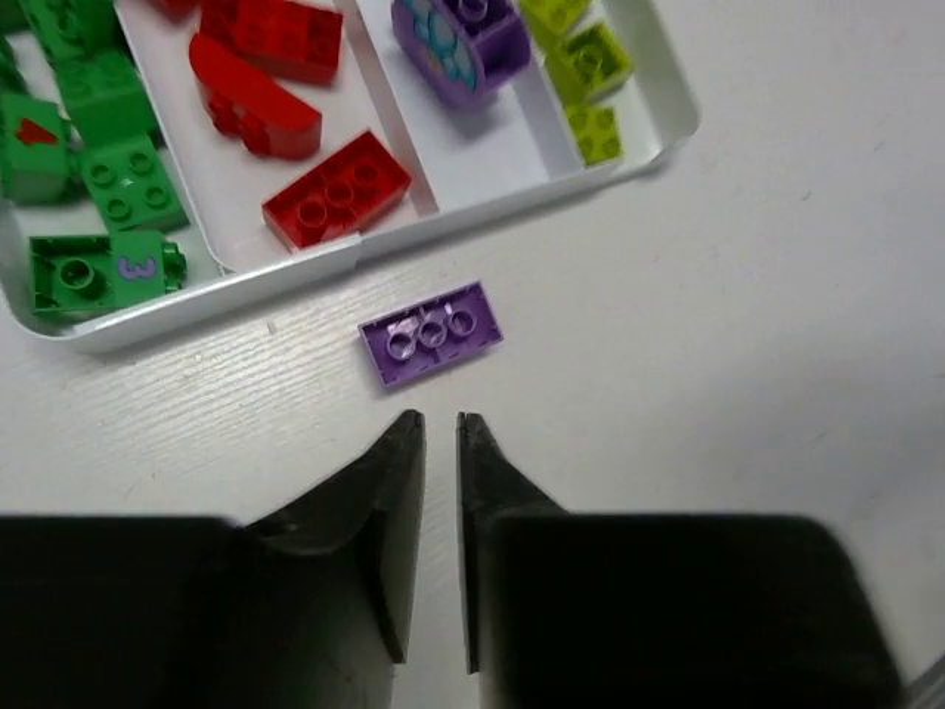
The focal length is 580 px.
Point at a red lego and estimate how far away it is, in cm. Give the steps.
Pixel: (359, 180)
Opposite edges: (280, 238), (394, 158)
Span in pixels = sqrt((394 - 280)**2 + (238 - 158)**2) = 139 px
Physical span ~ 6.6 cm
Depth = focal length * physical span / span in pixels = 580 * 6.6 / 139 = 27.5 cm
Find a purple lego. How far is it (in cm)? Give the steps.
Pixel: (440, 331)
Opposite edges: (373, 357), (490, 313)
Span in pixels = sqrt((490 - 373)**2 + (357 - 313)**2) = 125 px
Physical span ~ 6.2 cm
Depth = focal length * physical span / span in pixels = 580 * 6.2 / 125 = 28.8 cm
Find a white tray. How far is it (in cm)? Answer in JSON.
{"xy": [451, 151], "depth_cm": 31.0}
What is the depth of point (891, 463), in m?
0.367
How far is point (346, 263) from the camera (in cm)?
27.3
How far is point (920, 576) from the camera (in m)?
0.362
